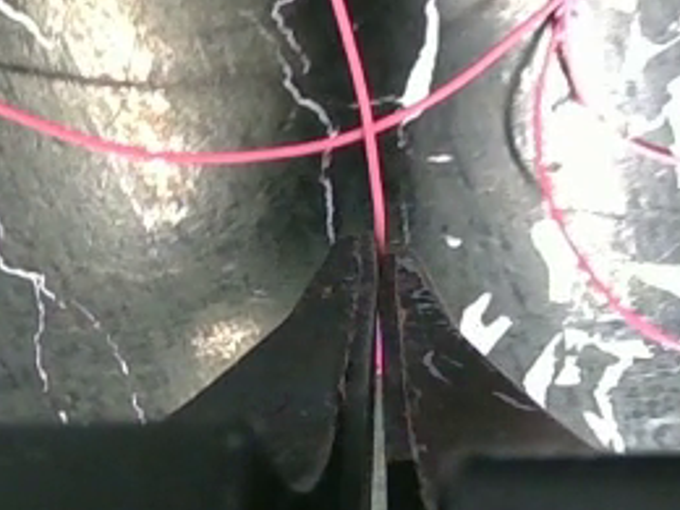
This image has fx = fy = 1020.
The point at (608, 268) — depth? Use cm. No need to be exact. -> approximately 17 cm
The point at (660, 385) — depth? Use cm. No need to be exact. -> approximately 17 cm
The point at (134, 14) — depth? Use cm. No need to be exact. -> approximately 15 cm
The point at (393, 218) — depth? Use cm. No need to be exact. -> approximately 16 cm
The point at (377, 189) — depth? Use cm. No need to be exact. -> approximately 16 cm
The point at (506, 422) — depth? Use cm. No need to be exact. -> approximately 9 cm
